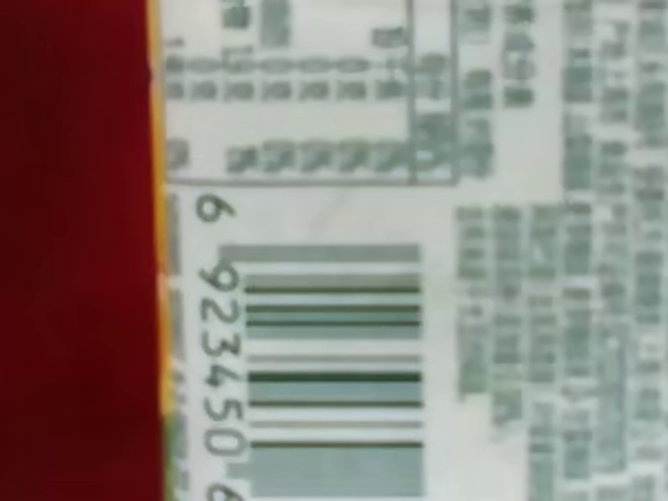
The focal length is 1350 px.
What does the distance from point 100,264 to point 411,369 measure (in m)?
0.18

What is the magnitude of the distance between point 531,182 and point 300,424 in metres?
0.02

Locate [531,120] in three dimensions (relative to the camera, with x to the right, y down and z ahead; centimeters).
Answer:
(1.2, -0.8, 8.3)

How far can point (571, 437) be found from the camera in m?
0.09

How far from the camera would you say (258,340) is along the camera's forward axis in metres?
0.09

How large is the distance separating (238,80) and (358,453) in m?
0.03

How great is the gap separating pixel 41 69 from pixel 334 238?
18.5 centimetres

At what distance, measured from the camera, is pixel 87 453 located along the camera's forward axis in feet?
0.87

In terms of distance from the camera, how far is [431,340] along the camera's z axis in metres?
0.09

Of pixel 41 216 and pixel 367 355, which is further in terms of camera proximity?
pixel 41 216

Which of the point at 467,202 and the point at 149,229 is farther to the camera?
the point at 149,229

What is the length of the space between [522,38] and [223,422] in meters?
0.03

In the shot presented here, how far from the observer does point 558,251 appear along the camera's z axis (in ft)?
0.28

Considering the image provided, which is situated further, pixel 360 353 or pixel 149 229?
pixel 149 229

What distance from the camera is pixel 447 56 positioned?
3.27 inches

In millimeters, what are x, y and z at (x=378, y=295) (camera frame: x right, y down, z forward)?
(3, 3, 85)

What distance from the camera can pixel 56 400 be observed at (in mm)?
265

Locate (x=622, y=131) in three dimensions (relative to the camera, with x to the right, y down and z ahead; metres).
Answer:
(0.018, -0.007, 0.083)

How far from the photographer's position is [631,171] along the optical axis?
83 millimetres

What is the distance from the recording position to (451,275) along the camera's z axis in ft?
0.28
